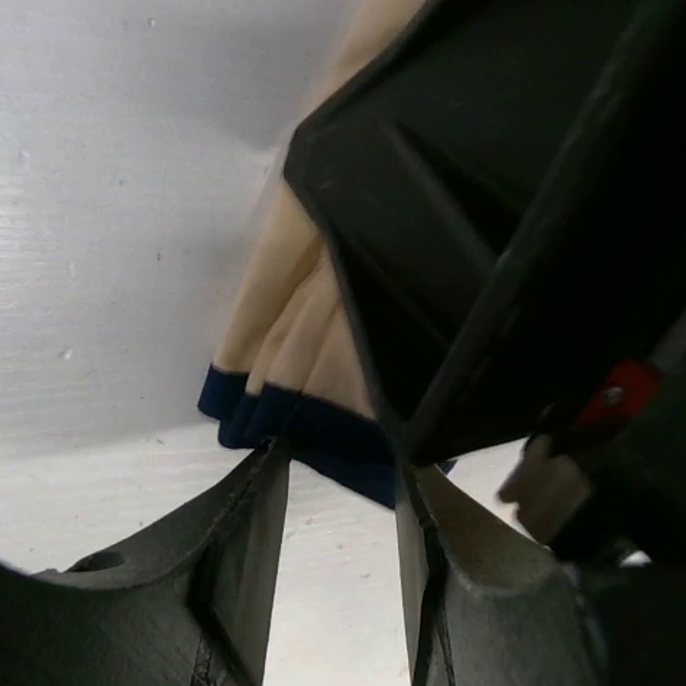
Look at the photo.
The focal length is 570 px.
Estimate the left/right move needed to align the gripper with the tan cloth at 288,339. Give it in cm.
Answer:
left: 1.2 centimeters
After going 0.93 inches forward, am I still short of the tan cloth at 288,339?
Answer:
no
